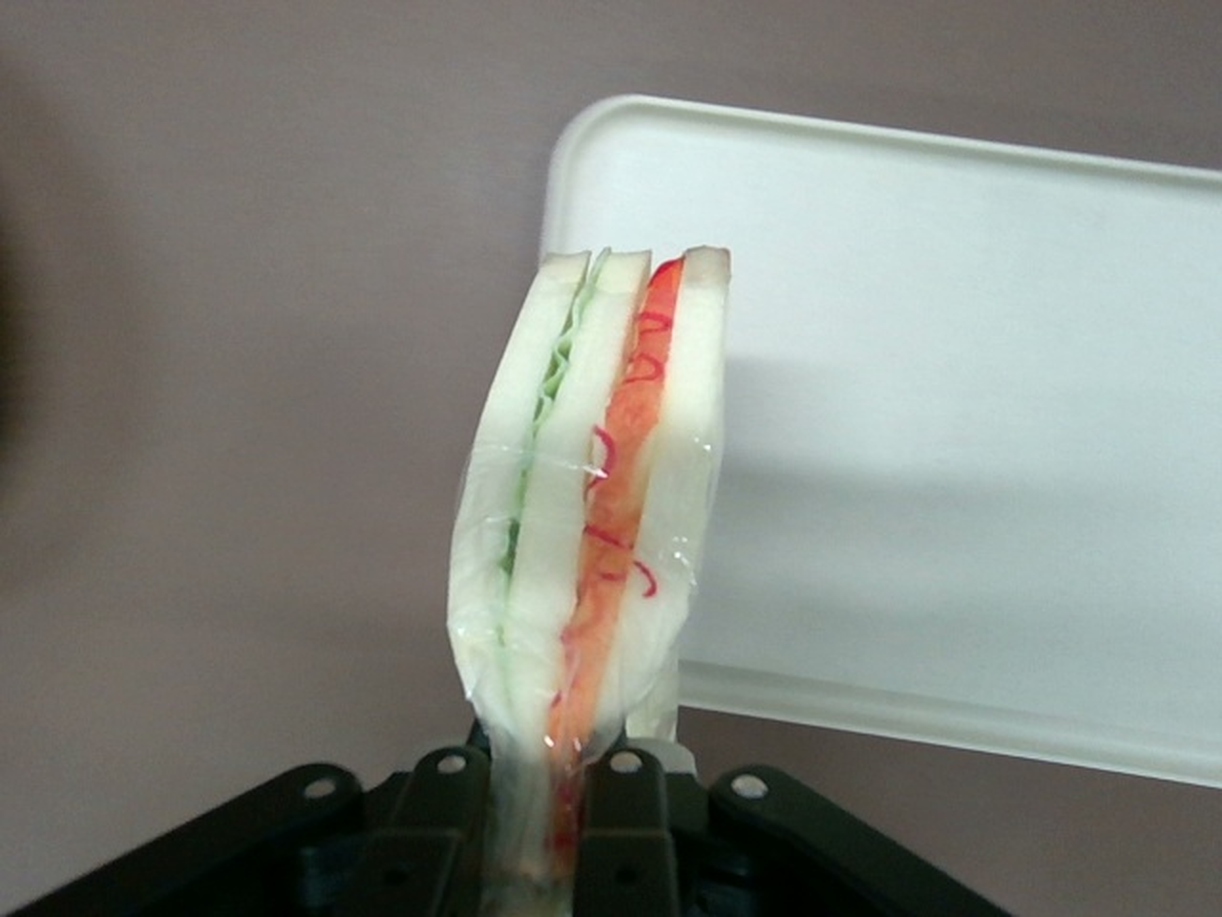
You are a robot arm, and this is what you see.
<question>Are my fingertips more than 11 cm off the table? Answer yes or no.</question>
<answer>Yes.</answer>
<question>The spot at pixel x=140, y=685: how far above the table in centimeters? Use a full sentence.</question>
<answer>Relative to the table, the height of the spot at pixel x=140, y=685 is 0.0 cm.</answer>
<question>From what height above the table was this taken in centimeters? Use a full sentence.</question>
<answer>The lens's height over the table is 33.7 cm.</answer>
